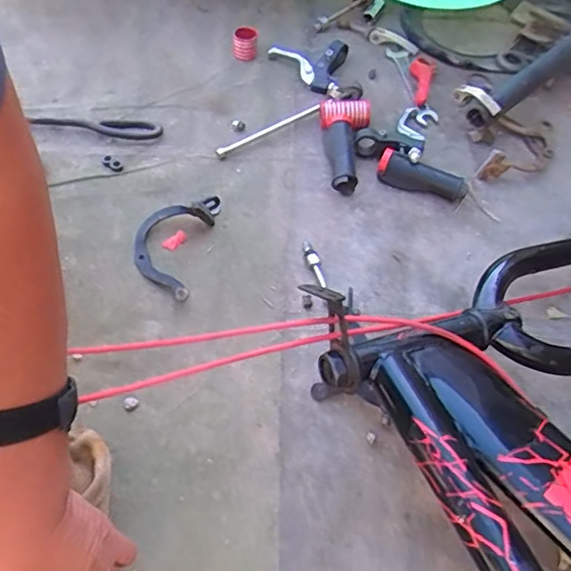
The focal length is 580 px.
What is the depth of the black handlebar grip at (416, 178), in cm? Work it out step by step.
Edge pixels: (378, 162), (463, 197)
Actual size: about 10.6 cm
Apparent size = sqrt((463 - 378)^2 + (197 - 162)^2) = 92 px
Distance = focal length * actual size / apparent size = 580 * 10.6 / 92 = 66.8 cm
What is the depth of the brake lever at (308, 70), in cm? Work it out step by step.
Edge pixels: (268, 57), (348, 50)
Actual size: about 10.7 cm
Apparent size = sqrt((348 - 268)^2 + (57 - 50)^2) = 80 px
Distance = focal length * actual size / apparent size = 580 * 10.7 / 80 = 77.6 cm
